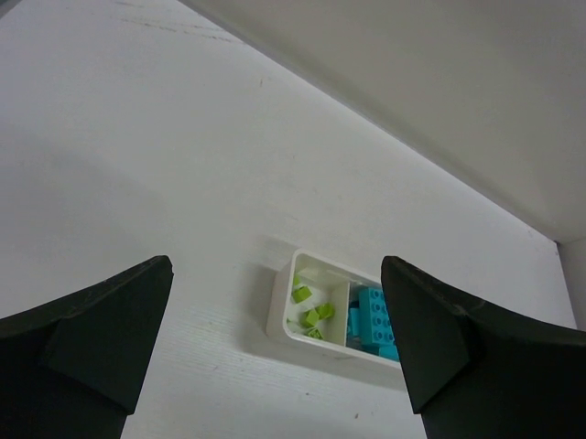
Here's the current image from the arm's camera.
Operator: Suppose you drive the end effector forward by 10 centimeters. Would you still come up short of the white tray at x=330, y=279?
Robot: yep
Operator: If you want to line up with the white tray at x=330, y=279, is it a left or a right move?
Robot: right
